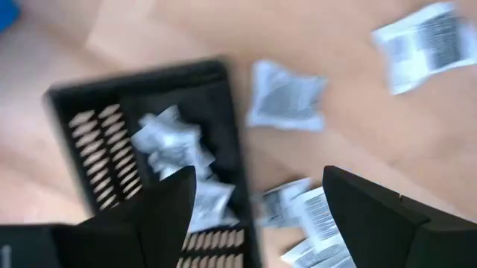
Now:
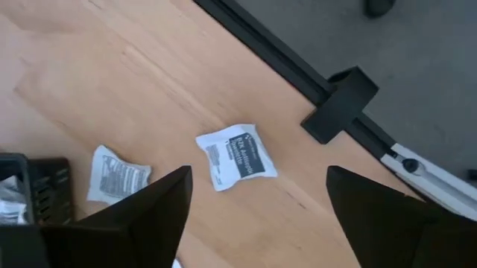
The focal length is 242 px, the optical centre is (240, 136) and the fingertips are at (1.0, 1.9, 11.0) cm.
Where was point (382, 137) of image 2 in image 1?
out of view
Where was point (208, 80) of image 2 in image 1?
out of view
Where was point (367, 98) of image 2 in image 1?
out of view
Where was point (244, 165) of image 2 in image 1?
[438, 54]
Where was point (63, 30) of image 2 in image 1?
out of view
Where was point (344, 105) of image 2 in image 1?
out of view
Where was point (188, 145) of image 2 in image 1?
[360, 44]
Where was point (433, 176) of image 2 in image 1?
out of view
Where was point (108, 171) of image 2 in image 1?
[271, 89]
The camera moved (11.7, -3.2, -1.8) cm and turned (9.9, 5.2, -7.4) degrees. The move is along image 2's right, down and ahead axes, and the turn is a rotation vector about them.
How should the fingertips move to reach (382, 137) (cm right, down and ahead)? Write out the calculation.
Same point in image 1: out of view, so can't triangulate
Depth by eye ≈ 19.4 cm
Right of the camera = (x - centre x) * depth / focal length = (382 - 240) * 19.4 / 242 = 11.4 cm
Down from the camera = (y - centre y) * depth / focal length = (137 - 136) * 19.4 / 242 = 0.1 cm
From the fingertips = (right, down, depth) - fingertips = (11.4, 0.1, 19.4) - (1.0, 1.9, 11.0) = (10.4, -1.8, 8.4) cm
Between the fingers? no
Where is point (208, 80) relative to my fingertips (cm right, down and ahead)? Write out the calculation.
Same point in image 1: out of view, so can't triangulate
Depth by eye ≈ 20.2 cm
Right of the camera = (x - centre x) * depth / focal length = (208 - 240) * 20.2 / 242 = -2.7 cm
Down from the camera = (y - centre y) * depth / focal length = (80 - 136) * 20.2 / 242 = -4.7 cm
From the fingertips = (right, down, depth) - fingertips = (-2.7, -4.7, 20.2) - (1.0, 1.9, 11.0) = (-3.7, -6.6, 9.2) cm
Between the fingers? no
